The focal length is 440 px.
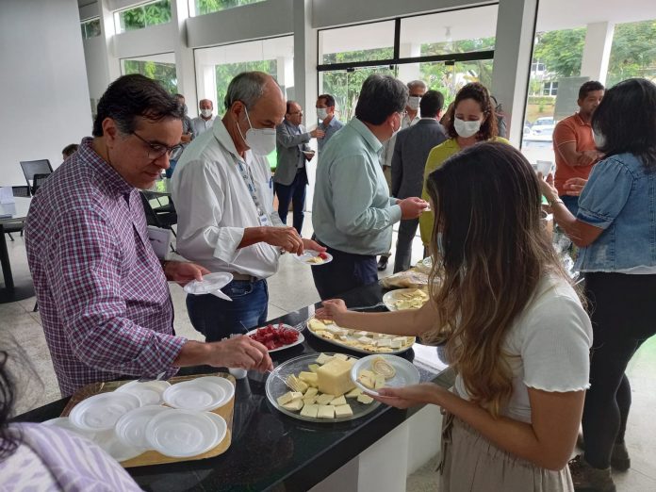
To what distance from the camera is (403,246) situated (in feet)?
13.9

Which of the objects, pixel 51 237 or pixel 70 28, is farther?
pixel 70 28

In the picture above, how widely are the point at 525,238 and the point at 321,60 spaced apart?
21.5 feet

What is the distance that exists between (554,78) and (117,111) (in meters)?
4.77

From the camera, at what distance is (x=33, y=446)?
40 cm

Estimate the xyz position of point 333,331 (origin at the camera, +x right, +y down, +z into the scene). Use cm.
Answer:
(2, 29, 151)

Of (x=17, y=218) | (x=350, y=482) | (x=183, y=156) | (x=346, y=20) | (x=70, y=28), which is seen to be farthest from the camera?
(x=70, y=28)

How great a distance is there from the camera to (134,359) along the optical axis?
3.23 ft

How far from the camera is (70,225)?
0.99 metres

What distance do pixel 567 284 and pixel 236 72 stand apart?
8.28 meters

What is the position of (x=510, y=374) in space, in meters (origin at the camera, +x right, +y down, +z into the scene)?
(0.39, 0.27, 0.94)

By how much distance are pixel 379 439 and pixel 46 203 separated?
1043 millimetres

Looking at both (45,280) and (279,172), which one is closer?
(45,280)

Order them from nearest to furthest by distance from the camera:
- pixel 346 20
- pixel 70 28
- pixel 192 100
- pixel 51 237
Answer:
pixel 51 237, pixel 346 20, pixel 70 28, pixel 192 100

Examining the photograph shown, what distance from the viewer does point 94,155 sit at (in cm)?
112

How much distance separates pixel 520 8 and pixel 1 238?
5335 millimetres

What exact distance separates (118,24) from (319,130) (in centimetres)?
791

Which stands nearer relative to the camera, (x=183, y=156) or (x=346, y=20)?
(x=183, y=156)

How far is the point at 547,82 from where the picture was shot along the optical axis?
464cm

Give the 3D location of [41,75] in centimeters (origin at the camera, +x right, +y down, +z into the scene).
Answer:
(-456, -271, 698)

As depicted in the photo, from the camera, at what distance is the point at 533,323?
2.80 ft

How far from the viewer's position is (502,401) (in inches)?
37.7

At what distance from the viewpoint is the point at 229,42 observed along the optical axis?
25.7 feet
